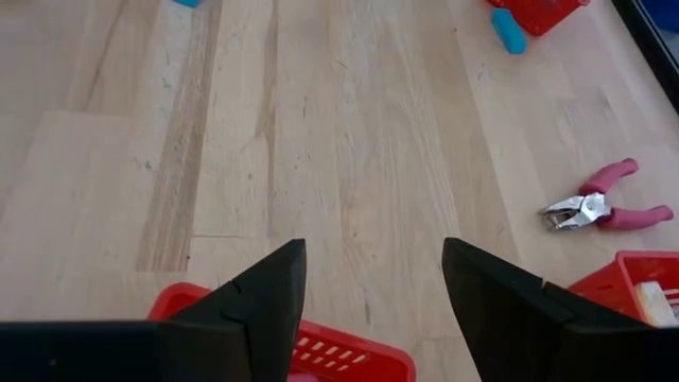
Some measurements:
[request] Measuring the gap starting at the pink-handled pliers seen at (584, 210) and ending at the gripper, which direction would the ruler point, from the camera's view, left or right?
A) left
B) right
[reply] A
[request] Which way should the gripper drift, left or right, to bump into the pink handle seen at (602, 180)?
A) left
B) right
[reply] B
